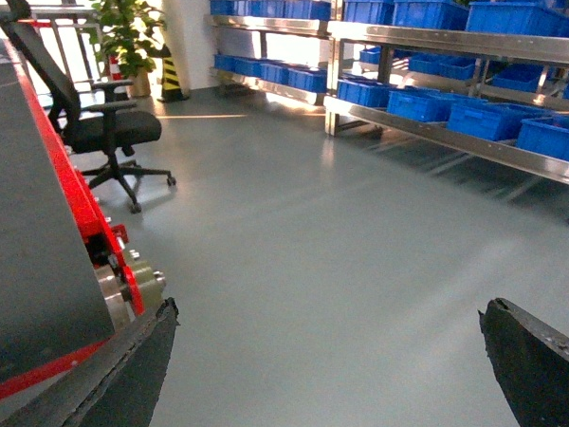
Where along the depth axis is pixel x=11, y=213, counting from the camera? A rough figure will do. 60 cm
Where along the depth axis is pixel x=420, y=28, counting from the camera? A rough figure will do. 231 cm
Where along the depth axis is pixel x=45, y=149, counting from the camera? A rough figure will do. 85 cm
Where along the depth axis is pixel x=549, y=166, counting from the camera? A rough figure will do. 196 cm
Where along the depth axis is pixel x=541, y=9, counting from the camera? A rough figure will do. 191 cm
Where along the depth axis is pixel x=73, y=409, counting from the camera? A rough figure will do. 6 cm
